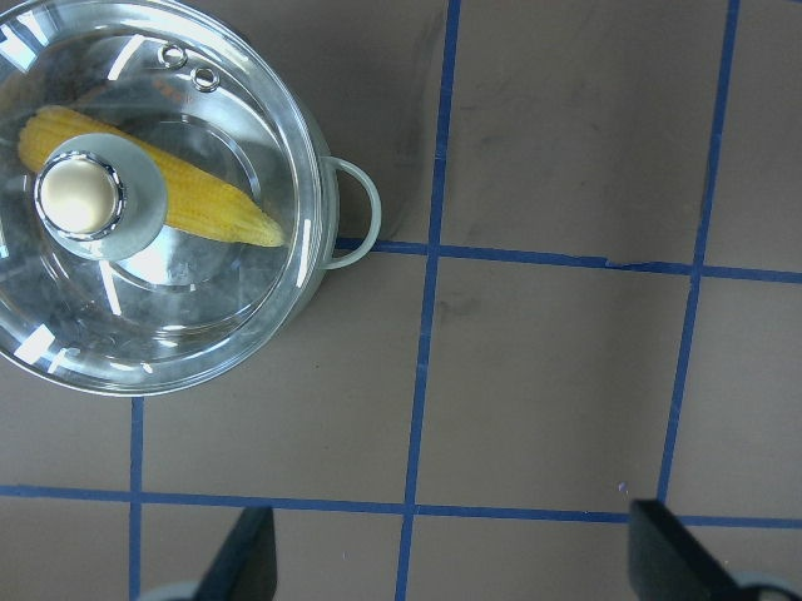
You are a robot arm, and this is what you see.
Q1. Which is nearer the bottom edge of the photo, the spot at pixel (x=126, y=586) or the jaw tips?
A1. The spot at pixel (x=126, y=586).

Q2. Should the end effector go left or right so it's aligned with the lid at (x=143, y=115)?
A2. Left.

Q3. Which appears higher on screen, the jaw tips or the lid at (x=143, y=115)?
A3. The lid at (x=143, y=115).

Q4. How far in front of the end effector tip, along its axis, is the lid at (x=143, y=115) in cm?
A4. About 28.2 cm.

